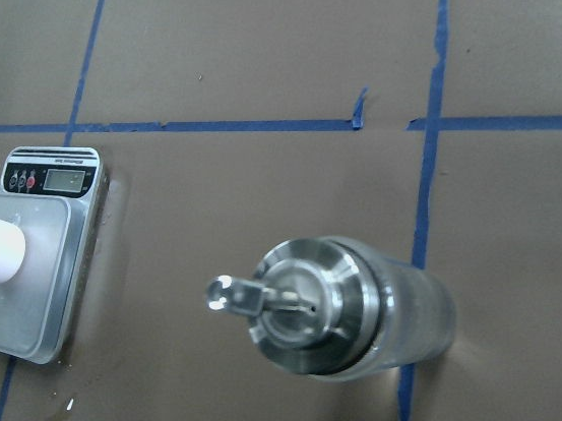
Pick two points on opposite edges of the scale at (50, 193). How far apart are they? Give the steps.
Actual size: about 20.0 cm
Opposite edges: (12, 354), (58, 148)
Apparent size = sqrt((58 - 12)^2 + (354 - 148)^2) = 211 px
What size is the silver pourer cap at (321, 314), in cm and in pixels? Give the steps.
Actual size: about 5.3 cm
Opposite edges: (260, 262), (364, 351)
Apparent size = sqrt((364 - 260)^2 + (351 - 262)^2) = 137 px
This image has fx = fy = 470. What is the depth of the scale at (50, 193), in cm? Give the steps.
Depth = focal length * actual size / apparent size = 470 * 20.0 / 211 = 44.5 cm
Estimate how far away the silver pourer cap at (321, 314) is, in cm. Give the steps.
Depth = focal length * actual size / apparent size = 470 * 5.3 / 137 = 18.2 cm
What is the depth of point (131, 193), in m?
0.45
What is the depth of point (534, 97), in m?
0.32
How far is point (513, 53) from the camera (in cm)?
33.3
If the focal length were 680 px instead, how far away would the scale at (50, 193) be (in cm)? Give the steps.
Depth = focal length * actual size / apparent size = 680 * 20.0 / 211 = 64.5 cm
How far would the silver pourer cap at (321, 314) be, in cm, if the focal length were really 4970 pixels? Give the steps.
Depth = focal length * actual size / apparent size = 4970 * 5.3 / 137 = 192.3 cm
